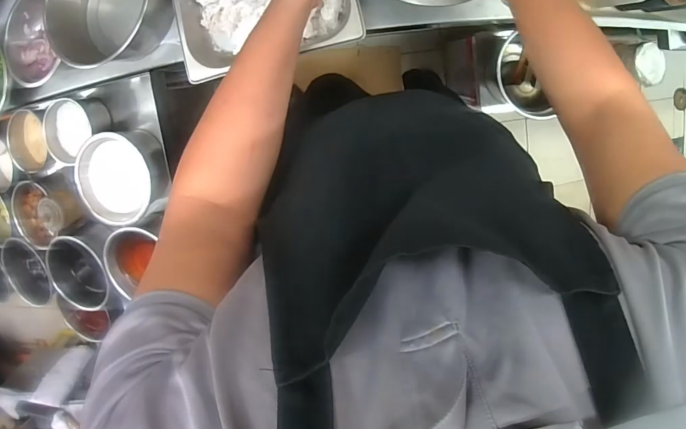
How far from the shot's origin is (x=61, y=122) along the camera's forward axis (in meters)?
0.63

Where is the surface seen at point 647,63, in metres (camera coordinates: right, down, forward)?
(1.111, -0.520, 1.151)

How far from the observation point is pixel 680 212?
0.21 meters

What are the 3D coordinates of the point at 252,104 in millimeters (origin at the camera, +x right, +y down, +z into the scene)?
(-94, -109, 407)

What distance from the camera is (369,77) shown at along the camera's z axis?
132.7cm

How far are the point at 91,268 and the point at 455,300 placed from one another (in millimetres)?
830

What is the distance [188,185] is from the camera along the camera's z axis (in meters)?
0.39

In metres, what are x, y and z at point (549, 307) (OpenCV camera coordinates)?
(0.107, 0.053, 0.198)

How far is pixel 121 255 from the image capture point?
0.69 metres

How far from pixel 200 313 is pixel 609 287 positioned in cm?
25.3

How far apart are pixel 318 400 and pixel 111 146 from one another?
0.59 metres

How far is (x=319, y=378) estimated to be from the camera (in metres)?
0.20

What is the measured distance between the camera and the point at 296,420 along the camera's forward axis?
0.19 m

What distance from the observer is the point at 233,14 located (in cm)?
55.0

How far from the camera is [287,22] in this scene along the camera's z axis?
402 millimetres
